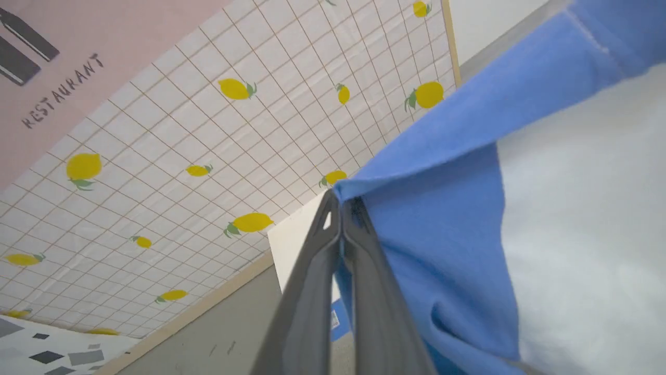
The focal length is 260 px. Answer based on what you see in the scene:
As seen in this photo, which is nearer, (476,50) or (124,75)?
(124,75)

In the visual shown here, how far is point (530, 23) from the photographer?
2.949 feet

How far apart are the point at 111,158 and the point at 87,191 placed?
0.094 metres

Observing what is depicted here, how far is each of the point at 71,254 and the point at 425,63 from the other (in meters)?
0.948

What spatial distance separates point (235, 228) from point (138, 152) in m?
0.301

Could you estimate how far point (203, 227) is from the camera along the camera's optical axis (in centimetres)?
65.7

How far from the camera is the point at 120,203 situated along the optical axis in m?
0.538

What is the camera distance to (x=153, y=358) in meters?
0.868

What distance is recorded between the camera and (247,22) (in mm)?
445

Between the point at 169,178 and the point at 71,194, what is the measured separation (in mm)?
181

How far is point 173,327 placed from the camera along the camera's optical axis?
84.9 centimetres

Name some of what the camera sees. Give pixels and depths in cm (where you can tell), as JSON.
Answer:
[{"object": "white tiled wall panel", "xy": [208, 130], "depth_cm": 52.4}, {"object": "garment", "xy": [436, 219]}]

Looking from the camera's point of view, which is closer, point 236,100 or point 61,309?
point 236,100

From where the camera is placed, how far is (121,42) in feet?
1.292

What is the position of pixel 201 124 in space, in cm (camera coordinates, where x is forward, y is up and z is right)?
(51.2, 11.0, -26.1)

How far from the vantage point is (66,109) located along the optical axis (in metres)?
0.411

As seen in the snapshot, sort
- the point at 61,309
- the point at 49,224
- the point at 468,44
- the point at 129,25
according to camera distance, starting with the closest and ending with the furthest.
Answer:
1. the point at 129,25
2. the point at 49,224
3. the point at 61,309
4. the point at 468,44

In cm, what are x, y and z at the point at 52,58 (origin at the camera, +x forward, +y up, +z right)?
(36.8, 18.6, -42.9)
